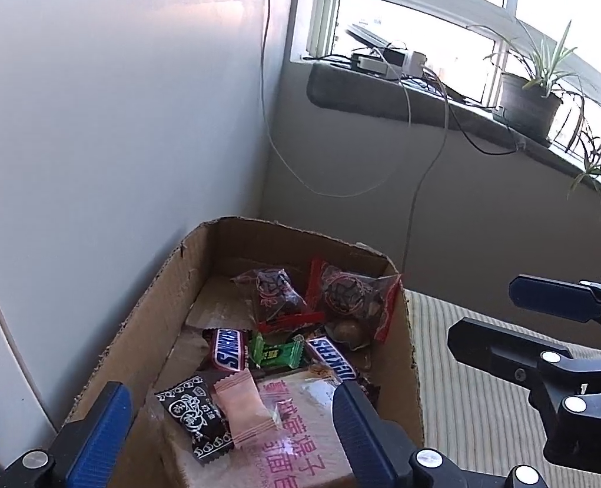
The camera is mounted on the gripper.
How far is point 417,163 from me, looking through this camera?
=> Relative to the camera, point 417,163 sits at a depth of 64.6 centimeters.
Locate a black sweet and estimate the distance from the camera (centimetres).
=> 195,417, 15.9 centimeters
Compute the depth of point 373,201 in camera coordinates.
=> The estimated depth of point 373,201 from the camera is 69.3 centimeters.
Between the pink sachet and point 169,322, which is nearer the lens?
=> The nearer to the camera, of point 169,322 and the pink sachet, is the pink sachet.
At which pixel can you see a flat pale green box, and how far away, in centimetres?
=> This image doesn't seem to have a flat pale green box in it.
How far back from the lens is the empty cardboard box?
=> No empty cardboard box in view, so I can't say.
